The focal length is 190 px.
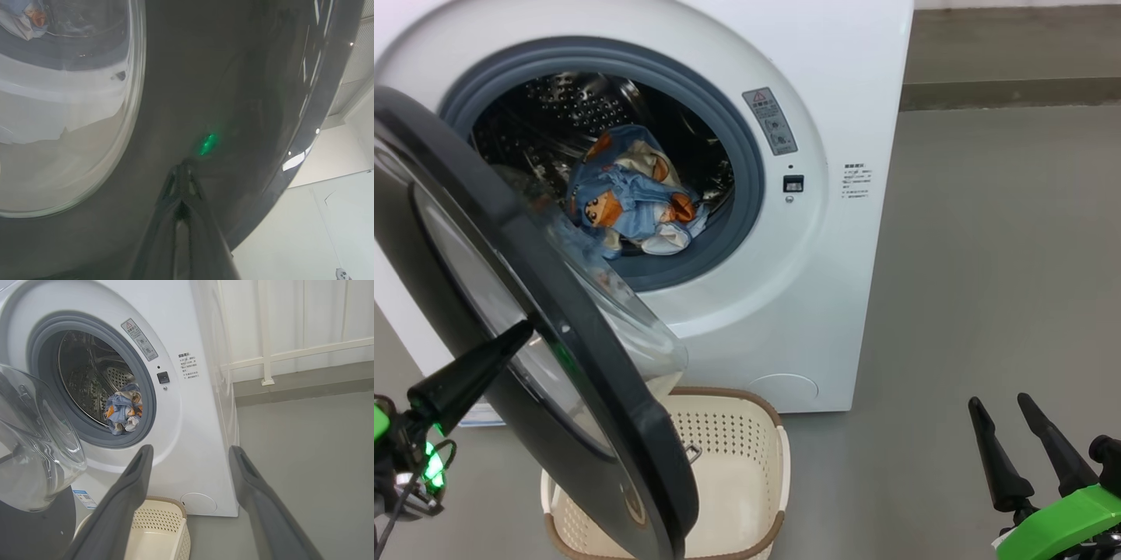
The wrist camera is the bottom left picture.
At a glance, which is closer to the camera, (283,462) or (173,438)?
(173,438)

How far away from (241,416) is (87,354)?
32.05 inches

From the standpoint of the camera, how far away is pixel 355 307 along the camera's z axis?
952 millimetres

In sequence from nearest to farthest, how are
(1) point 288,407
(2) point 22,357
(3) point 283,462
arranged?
(2) point 22,357, (3) point 283,462, (1) point 288,407

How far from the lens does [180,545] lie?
399 mm

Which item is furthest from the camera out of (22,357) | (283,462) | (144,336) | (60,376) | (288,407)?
(288,407)

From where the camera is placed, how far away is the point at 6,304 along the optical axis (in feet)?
1.247

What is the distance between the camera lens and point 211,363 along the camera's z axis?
1.194 ft

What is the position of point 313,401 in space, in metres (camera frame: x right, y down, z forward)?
(0.677, -0.097, 1.033)

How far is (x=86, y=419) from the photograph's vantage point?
582 millimetres

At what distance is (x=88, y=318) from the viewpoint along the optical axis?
0.370 metres

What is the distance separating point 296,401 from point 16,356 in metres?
1.200

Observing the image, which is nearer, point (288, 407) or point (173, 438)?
point (173, 438)

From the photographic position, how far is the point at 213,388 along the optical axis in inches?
14.56

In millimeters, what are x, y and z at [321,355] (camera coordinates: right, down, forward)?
(802, -386, 1167)

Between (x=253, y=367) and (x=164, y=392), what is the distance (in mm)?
996

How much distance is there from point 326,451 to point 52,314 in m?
0.914

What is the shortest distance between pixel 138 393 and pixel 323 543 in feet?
2.094

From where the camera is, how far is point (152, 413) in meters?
0.442

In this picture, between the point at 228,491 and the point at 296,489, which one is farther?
the point at 296,489

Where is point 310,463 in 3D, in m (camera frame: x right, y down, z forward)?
(0.442, 0.158, 0.676)

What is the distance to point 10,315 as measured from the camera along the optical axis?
15.75 inches

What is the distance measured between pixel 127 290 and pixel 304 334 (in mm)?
1078
